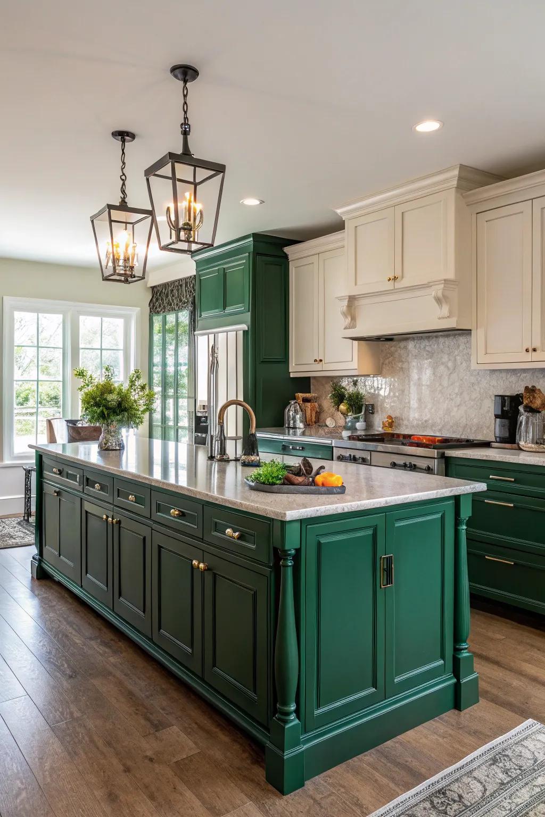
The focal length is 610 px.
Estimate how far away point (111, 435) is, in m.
3.918
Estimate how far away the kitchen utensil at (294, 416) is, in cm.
560.9
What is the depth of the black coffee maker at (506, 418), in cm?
393.4
